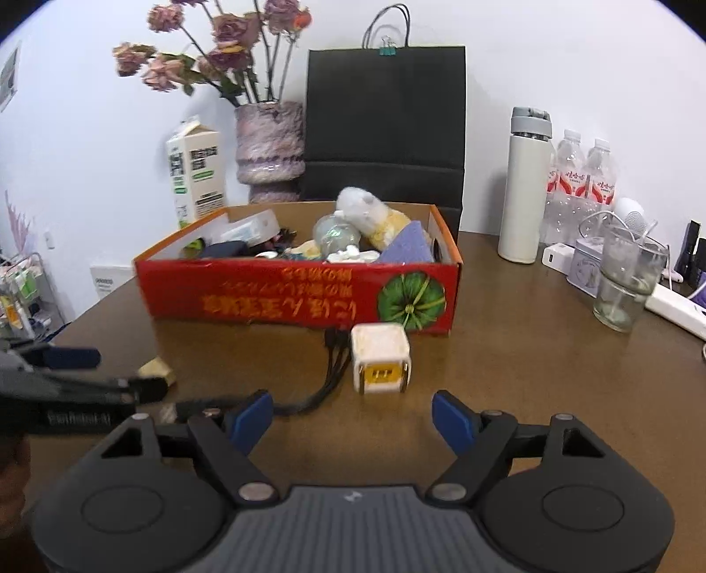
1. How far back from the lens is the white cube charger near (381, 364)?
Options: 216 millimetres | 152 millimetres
216 millimetres
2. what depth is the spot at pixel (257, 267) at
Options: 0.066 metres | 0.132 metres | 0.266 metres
0.266 metres
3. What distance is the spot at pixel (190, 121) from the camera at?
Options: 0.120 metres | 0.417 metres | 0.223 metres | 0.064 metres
0.417 metres
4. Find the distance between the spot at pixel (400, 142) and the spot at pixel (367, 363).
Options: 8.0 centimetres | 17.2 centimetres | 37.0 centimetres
37.0 centimetres
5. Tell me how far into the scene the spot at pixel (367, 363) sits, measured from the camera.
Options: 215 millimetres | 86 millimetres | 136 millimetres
215 millimetres
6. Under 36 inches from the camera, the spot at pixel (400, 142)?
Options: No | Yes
Yes
